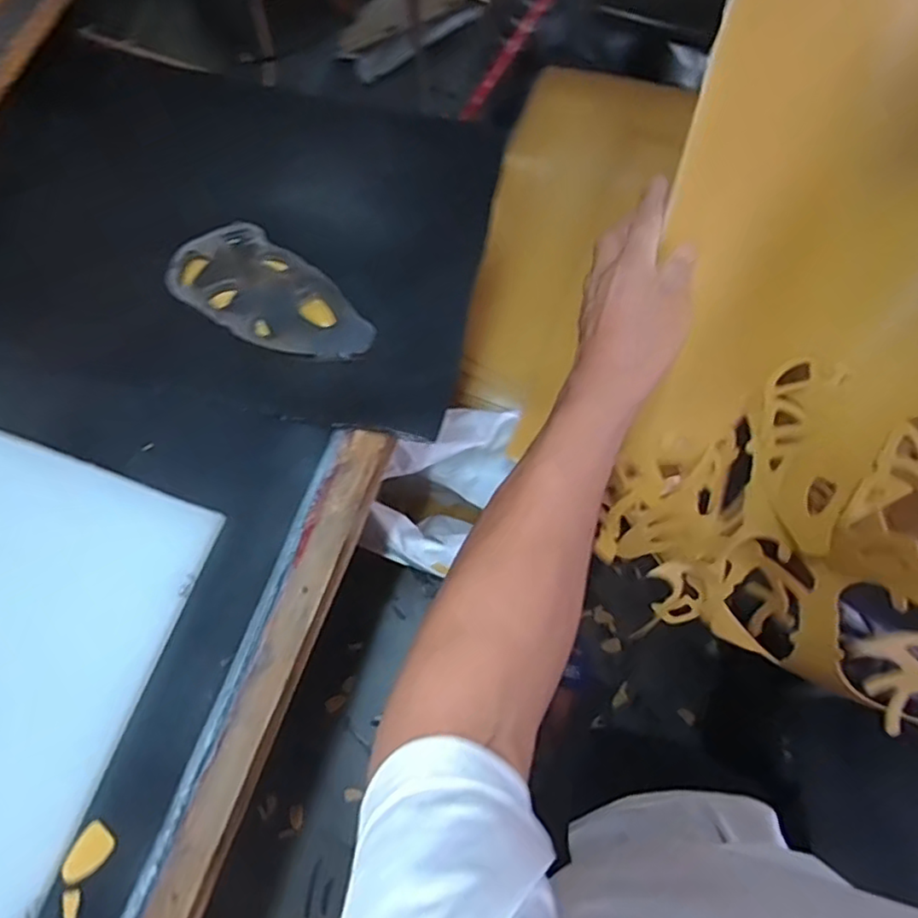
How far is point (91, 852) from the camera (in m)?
0.532
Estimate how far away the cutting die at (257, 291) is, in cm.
66.0
